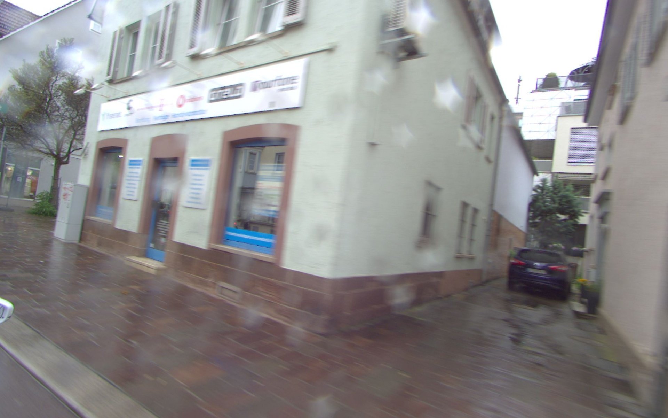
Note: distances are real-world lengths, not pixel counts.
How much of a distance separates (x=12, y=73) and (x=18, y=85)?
57 centimetres

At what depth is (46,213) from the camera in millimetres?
15397

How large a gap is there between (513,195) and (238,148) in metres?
13.6

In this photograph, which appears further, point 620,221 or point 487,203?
point 487,203

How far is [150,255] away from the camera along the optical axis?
7.25 m

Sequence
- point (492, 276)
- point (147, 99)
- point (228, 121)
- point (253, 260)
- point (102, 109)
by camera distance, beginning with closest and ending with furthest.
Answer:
point (253, 260) < point (228, 121) < point (147, 99) < point (102, 109) < point (492, 276)

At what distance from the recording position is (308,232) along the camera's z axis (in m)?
4.72

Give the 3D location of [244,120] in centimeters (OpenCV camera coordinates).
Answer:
(-152, -157, 570)

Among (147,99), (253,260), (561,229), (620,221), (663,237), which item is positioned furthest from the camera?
(561,229)

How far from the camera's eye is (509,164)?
14.0 meters

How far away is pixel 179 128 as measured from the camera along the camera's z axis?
6.79m

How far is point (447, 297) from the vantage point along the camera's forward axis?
337 inches

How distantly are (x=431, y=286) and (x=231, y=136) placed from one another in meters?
5.12

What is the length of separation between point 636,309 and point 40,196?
23.3 meters

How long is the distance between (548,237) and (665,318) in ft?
62.2

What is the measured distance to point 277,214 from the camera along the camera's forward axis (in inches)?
223

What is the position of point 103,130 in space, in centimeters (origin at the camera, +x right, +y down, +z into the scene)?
(-599, -218, 886)

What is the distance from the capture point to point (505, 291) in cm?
1111

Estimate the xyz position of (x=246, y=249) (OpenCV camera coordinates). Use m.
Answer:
(-1.44, 0.48, 5.54)

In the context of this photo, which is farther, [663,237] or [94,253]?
[94,253]

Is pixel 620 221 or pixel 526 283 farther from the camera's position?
pixel 526 283

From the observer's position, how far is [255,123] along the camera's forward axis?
219 inches

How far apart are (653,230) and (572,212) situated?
18141 millimetres
